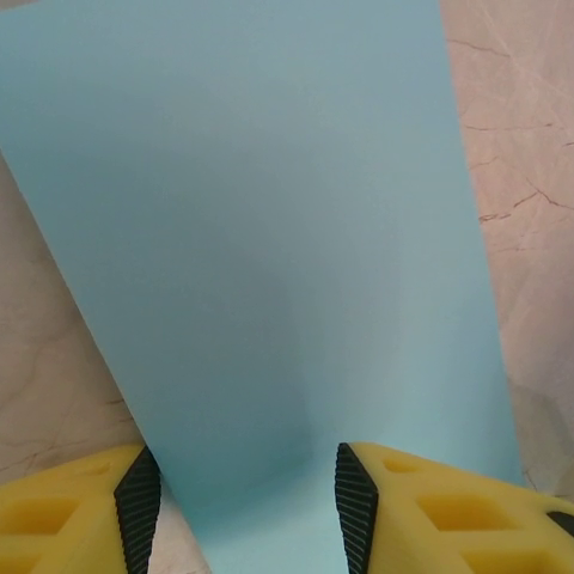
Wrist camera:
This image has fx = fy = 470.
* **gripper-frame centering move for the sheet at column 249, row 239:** right by 0.1 centimeters, then up by 4.1 centimeters
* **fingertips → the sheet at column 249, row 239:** 4.5 centimeters
